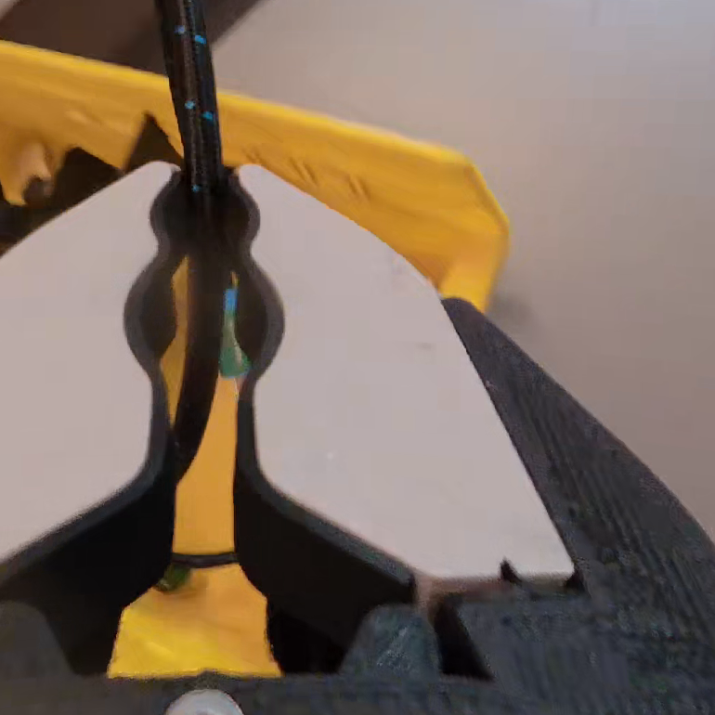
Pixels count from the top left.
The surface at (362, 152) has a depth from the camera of 0.26 m.
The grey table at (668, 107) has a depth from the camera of 0.34 m.
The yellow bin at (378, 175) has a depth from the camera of 0.28 m.
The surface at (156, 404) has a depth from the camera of 0.08 m.
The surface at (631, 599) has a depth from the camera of 0.07 m.
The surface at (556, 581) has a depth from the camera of 0.07 m.
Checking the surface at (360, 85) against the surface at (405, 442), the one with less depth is the surface at (405, 442).
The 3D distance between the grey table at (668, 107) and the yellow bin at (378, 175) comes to 0.15 m.
